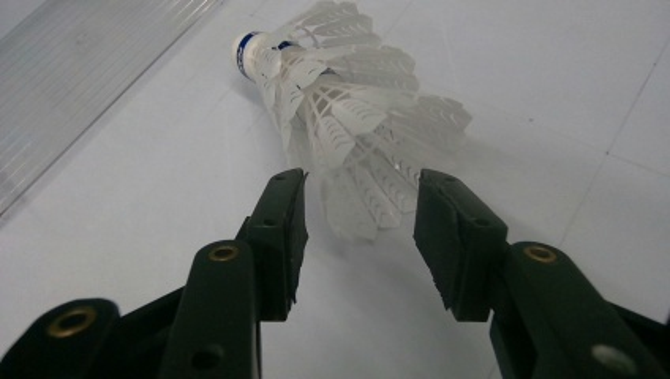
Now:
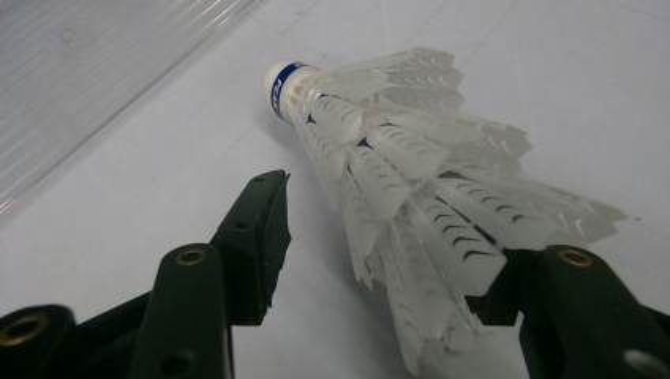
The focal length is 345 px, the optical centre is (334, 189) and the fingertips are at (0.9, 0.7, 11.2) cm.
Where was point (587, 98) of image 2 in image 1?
[497, 35]
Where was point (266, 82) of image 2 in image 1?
[232, 51]
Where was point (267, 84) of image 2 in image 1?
[233, 52]
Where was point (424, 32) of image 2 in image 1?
out of view
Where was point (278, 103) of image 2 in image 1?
[243, 65]
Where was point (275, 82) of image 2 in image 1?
[238, 50]
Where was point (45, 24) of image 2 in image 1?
[62, 31]
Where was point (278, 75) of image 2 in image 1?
[240, 43]
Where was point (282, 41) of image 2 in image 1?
[251, 21]
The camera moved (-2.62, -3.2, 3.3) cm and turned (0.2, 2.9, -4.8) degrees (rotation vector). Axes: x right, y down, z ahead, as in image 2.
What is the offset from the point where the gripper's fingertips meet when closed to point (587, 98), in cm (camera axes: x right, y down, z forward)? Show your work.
In image 1: (497, 35)
Lens distortion: small
Corrected for the turn = (497, 35) rotated by (-0.2, -2.9, 4.8) degrees = (488, 53)
Disparity in x = 488 − 587 = -99 px
Pixels from centre = 488 − 334 = 154 px
Depth = (focal length × move right − pixels from centre × move ahead) / disparity = (345 × (-2.62) − 154 × 3.3) / (-99) = (-903.9 − 508.2) / (-99) = -1412.1 / (-99) = 14.3 cm
Right of the camera = (x − centre x) × depth / focal length = (587 − 334) × 14.3 / 345 = 10.5 cm
Down from the camera = (y − centre y) × depth / focal length = (98 − 189) × 14.3 / 345 = -3.8 cm
Offset = (right, down, depth) − fingertips = (10.5, -3.8, 14.3) − (0.9, 0.7, 11.2) = (9.6, -4.5, 3.1) cm
Between the fingers? no
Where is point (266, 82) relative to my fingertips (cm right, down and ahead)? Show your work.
In image 1: (232, 51)
Lens distortion: small
Corrected for the turn = (232, 51) rotated by (-0.2, -2.9, 4.8) degrees = (225, 41)
Disparity in x = 225 − 266 = -41 px
Pixels from centre = 225 − 334 = -109 px
Depth = (focal length × move right − pixels from centre × move ahead) / disparity = (345 × (-2.62) − (-109) × 3.3) / (-41) = (-903.9 − (-359.7)) / (-41) = -544.2 / (-41) = 13.3 cm
Right of the camera = (x − centre x) × depth / focal length = (266 − 334) × 13.3 / 345 = -2.6 cm
Down from the camera = (y − centre y) × depth / focal length = (82 − 189) × 13.3 / 345 = -4.1 cm
Offset = (right, down, depth) − fingertips = (-2.6, -4.1, 13.3) − (0.9, 0.7, 11.2) = (-3.5, -4.8, 2.1) cm
Between the fingers? no
